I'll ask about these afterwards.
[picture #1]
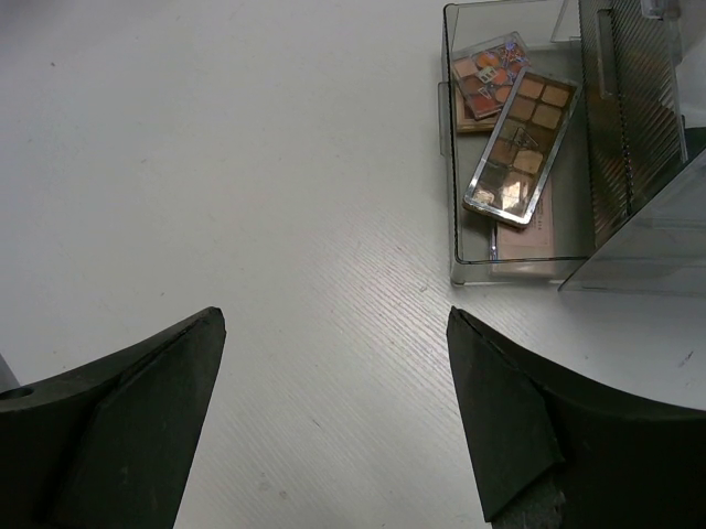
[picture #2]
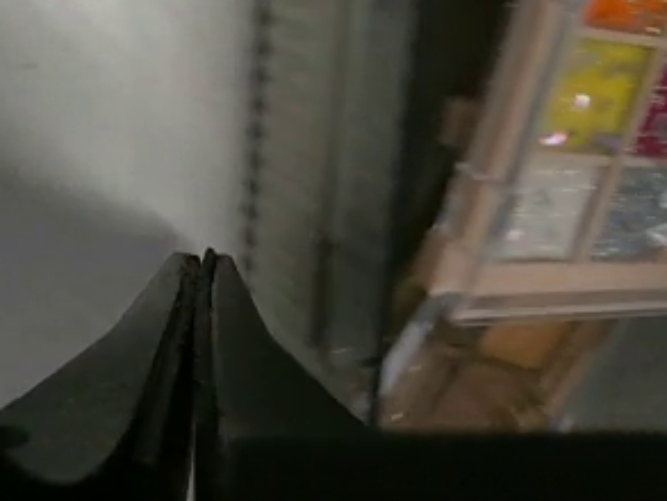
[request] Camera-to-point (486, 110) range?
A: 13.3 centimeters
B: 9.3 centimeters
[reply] A
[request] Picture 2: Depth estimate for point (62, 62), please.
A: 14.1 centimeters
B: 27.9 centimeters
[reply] A
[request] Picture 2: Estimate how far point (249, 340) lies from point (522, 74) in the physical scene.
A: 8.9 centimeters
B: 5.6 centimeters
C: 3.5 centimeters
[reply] B
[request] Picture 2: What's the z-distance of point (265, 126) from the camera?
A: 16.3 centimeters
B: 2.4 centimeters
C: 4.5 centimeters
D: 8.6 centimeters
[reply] A
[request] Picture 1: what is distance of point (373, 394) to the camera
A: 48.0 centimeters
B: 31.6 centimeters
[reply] B
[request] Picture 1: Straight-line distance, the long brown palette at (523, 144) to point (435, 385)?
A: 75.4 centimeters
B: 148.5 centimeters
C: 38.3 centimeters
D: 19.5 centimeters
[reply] D
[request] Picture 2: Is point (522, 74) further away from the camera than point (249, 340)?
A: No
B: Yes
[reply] B
